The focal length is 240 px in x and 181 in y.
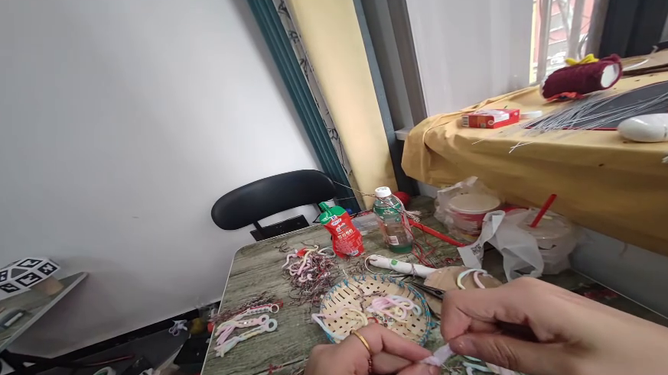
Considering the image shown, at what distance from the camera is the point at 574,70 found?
49.2 cm

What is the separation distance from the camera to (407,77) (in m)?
0.58

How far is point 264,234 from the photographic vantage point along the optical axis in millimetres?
1060

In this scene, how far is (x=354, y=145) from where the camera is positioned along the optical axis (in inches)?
27.17

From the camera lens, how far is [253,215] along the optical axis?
92.1cm

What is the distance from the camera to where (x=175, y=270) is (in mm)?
1063

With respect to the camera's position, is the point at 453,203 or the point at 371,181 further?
the point at 371,181

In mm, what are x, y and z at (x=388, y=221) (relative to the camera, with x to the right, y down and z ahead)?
(114, 97, 531)

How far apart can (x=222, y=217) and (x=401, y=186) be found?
649 millimetres

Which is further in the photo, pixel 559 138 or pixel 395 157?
pixel 395 157

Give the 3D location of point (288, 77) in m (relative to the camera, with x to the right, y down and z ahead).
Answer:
(-0.143, -0.447, 0.737)

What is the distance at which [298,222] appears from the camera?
1097 mm

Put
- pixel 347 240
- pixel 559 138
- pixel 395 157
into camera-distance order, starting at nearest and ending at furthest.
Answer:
pixel 559 138, pixel 347 240, pixel 395 157

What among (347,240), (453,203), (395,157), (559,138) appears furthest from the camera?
(395,157)

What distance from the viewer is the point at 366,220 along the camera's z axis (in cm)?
76.7

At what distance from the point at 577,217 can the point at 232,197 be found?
0.85m

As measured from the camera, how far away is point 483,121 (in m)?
0.49

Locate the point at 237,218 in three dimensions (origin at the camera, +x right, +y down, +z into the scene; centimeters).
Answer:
(-36.5, 15.4, 88.0)

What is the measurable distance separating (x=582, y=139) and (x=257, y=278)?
28.07 inches

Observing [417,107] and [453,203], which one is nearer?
[453,203]

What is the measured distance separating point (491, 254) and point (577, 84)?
1.507 ft

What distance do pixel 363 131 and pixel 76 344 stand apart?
76.43 inches

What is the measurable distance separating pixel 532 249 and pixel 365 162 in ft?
1.49
